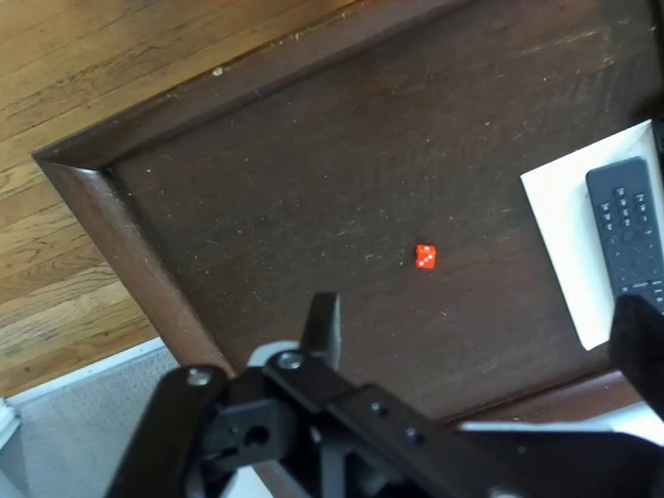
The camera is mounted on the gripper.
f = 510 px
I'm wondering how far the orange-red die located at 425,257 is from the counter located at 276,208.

13.5 centimeters

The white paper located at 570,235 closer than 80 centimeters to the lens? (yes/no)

Yes

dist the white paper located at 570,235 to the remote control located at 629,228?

4.8 centimeters

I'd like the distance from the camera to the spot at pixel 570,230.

42.7 centimeters

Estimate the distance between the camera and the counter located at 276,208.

44.0 centimeters

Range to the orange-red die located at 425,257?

43.8 centimeters

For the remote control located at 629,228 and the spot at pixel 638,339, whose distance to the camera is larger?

The remote control located at 629,228

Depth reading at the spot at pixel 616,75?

37.9 centimeters

